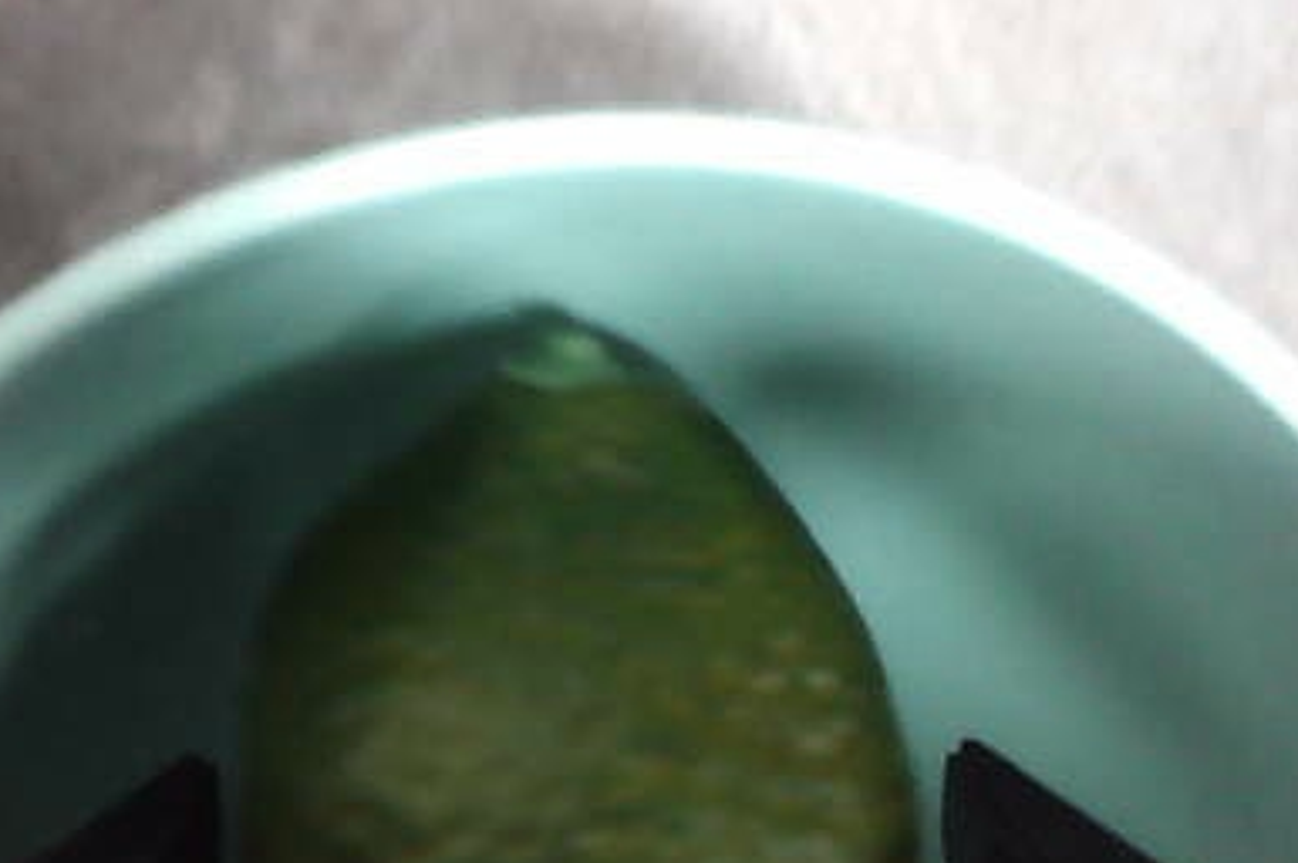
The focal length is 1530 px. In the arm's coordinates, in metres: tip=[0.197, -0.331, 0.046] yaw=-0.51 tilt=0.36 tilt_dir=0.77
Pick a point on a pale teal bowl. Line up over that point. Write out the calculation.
Pale teal bowl: at (1171, 564)
Spot straight below the gripper: (600, 794)
Offset right in the image ~ 0.041 m
Offset up in the image ~ 0.018 m
Image right, in the arm's axes = (cos(yaw), sin(yaw)) = (cos(-0.51), sin(-0.51)) = (0.873, -0.488)
Image up, in the arm's axes = (-sin(yaw), cos(yaw)) = (0.488, 0.873)
Move = offset right * image right + offset up * image up = 0.041 * (0.873, -0.488) + 0.018 * (0.488, 0.873) = (0.045, -0.004) m
Goal = tip + move = (0.197, -0.331) + (0.045, -0.004) = (0.242, -0.335) m
Distance to move = sqrt(0.045**2 + (-0.004)**2) = 0.045 m
Lined up to begin with (within 0.02 m)? 0.045 >= 0.02, so no
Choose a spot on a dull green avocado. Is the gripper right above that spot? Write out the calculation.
Dull green avocado: at (564, 797)
Spot straight below the gripper: (600, 794)
Offset right in the image ~ -0.006 m
Offset up in the image ~ 0.007 m
Image right, in the arm's axes = (cos(yaw), sin(yaw)) = (cos(-0.51), sin(-0.51)) = (0.873, -0.488)
Image up, in the arm's axes = (-sin(yaw), cos(yaw)) = (0.488, 0.873)
Move = offset right * image right + offset up * image up = -0.006 * (0.873, -0.488) + 0.007 * (0.488, 0.873) = (-0.002, 0.009) m
Goal = tip + move = (0.197, -0.331) + (-0.002, 0.009) = (0.195, -0.322) m
Distance to move = sqrt((-0.002)**2 + 0.009**2) = 0.009 m
Lined up (within 0.02 m)? 0.009 < 0.02, so yes
